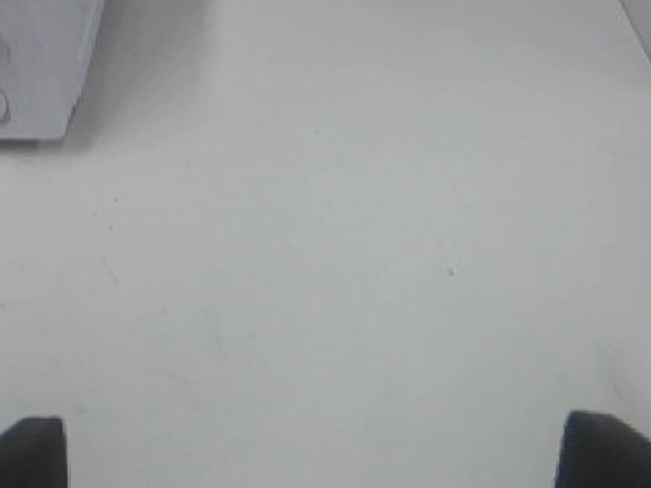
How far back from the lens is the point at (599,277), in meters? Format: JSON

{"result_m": 0.492}

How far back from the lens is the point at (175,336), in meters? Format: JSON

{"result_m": 0.450}

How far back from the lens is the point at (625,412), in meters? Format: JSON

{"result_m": 0.430}

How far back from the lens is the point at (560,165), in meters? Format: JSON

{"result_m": 0.556}

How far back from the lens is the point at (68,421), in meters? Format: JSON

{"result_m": 0.413}

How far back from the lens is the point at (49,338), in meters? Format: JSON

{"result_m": 0.446}

